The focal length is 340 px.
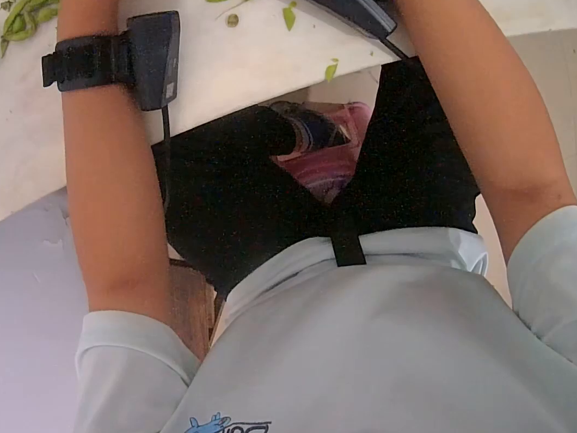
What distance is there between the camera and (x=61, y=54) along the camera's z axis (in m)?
0.17

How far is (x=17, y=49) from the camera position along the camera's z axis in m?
0.21

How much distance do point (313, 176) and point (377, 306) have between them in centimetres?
28.8

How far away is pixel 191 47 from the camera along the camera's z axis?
0.725 ft

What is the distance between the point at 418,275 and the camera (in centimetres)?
31.8

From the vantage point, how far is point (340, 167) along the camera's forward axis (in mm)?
559

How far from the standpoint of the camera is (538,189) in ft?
0.65

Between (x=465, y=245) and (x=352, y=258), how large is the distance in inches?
6.02

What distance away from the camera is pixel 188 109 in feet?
0.80

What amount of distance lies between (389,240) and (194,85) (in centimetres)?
26.7

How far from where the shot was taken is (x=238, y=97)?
241 mm

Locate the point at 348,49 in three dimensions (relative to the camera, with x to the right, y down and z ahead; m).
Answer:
(0.047, -0.121, 0.221)

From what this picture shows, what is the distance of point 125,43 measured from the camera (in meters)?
0.18

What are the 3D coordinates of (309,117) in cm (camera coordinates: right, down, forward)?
(4.8, -21.5, 71.1)

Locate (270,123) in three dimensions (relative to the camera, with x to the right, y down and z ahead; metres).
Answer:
(-0.036, -0.195, 0.686)
